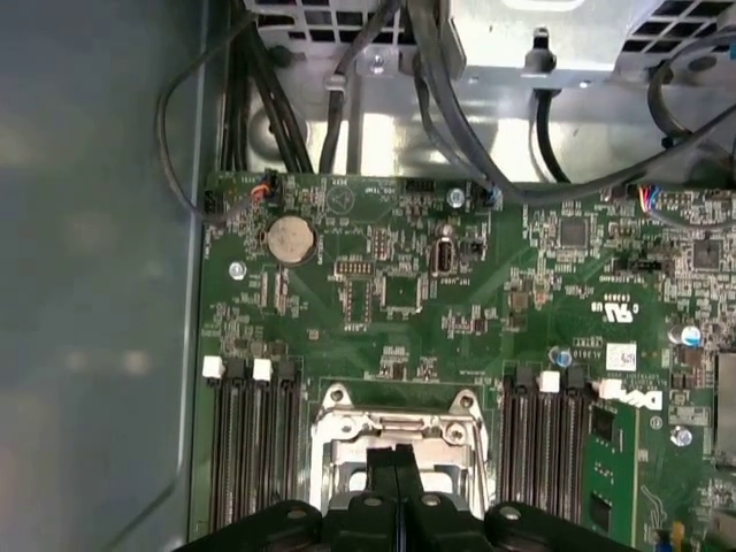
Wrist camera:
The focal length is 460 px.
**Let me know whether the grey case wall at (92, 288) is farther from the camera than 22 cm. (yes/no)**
no

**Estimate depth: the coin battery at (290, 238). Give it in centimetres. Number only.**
19.5

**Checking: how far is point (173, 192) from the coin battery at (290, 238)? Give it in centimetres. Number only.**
4.9

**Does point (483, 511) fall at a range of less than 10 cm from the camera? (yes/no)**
no

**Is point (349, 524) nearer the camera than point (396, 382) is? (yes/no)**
yes

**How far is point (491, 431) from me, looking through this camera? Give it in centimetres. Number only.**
19.5

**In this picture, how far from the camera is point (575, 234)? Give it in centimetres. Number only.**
19.8

